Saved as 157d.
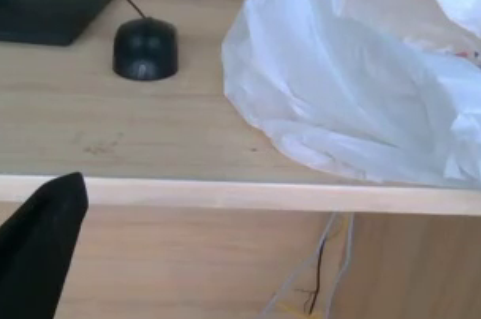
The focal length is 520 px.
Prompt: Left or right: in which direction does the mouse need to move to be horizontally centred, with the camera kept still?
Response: right

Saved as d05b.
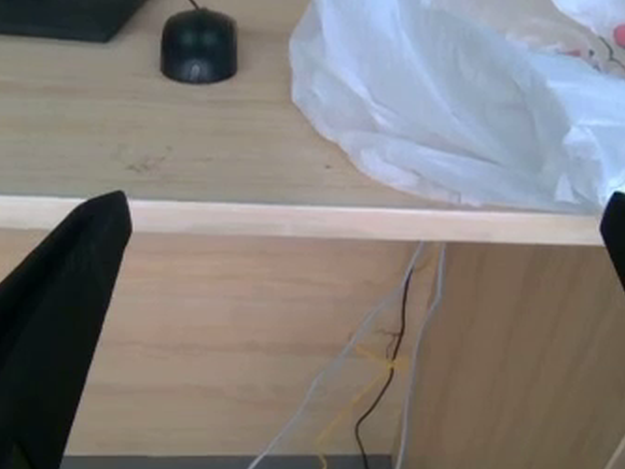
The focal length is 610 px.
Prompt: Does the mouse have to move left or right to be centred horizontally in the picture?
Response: right

